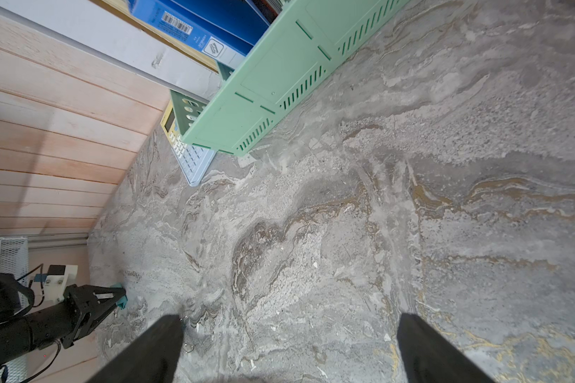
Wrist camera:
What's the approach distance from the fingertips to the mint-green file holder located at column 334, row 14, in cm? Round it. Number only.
17
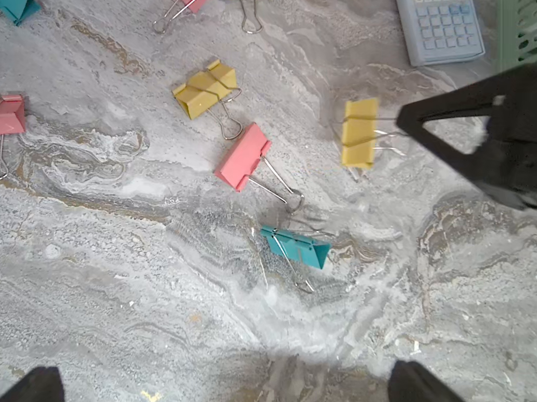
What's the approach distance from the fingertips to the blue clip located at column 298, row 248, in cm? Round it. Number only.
15
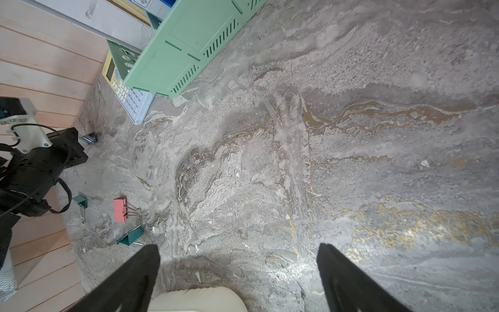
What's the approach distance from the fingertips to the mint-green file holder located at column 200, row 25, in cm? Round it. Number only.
19
